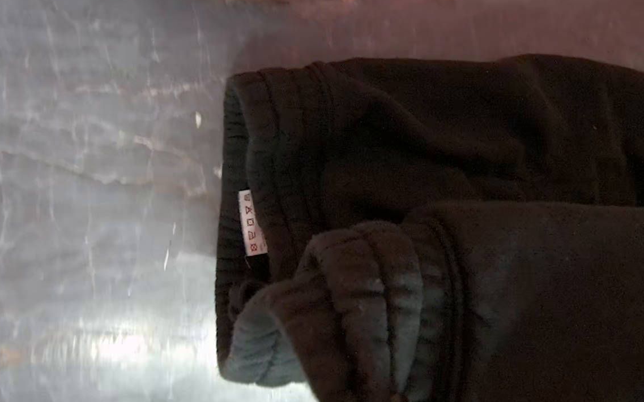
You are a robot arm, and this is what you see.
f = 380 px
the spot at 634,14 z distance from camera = 283 millimeters
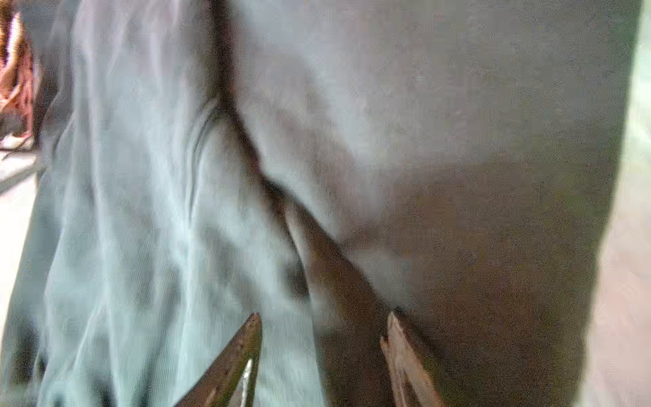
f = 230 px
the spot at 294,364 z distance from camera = 107 millimeters
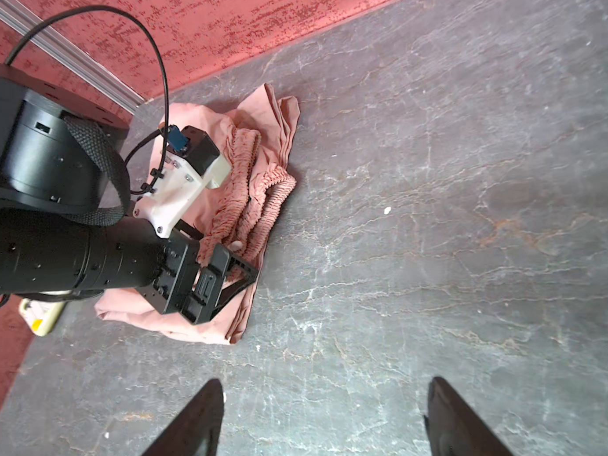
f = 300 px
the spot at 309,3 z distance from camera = 448 millimeters
